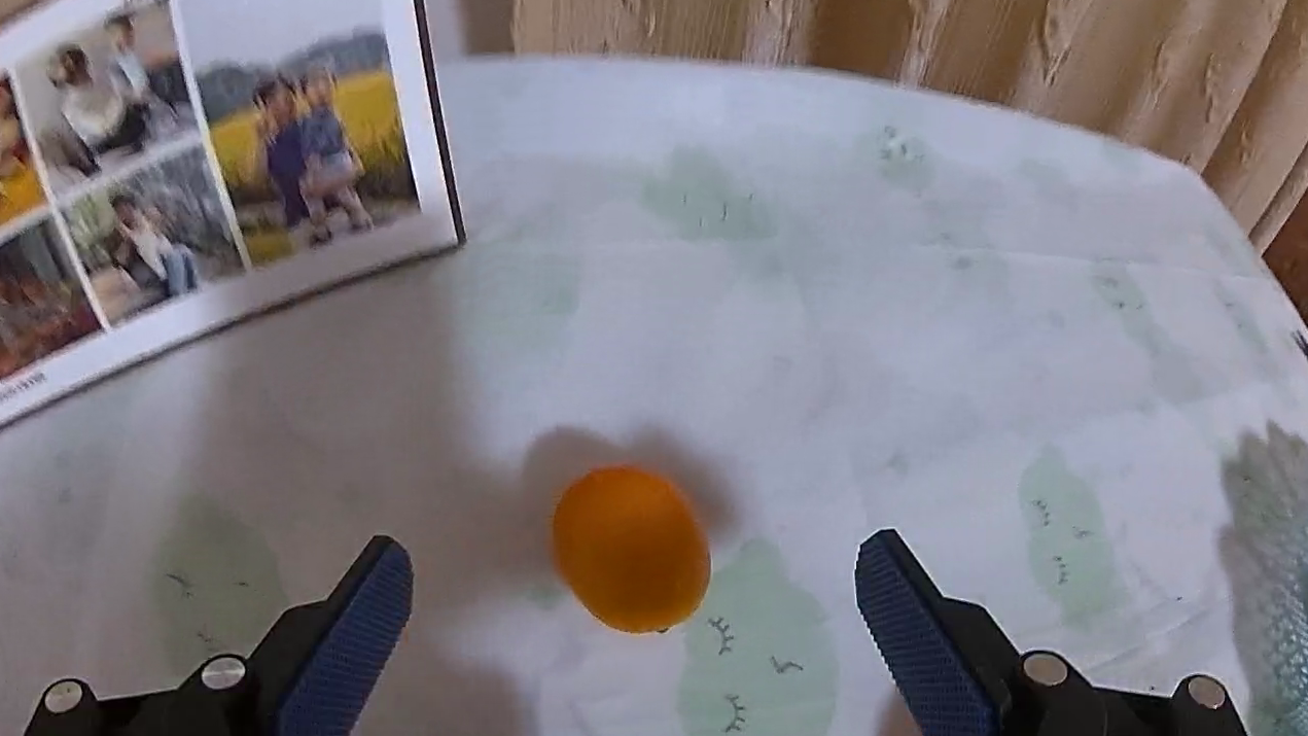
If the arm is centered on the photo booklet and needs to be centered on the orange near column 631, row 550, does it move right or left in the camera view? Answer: right
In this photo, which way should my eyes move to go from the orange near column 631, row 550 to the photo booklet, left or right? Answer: left
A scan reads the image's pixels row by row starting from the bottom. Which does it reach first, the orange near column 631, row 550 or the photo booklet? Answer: the orange
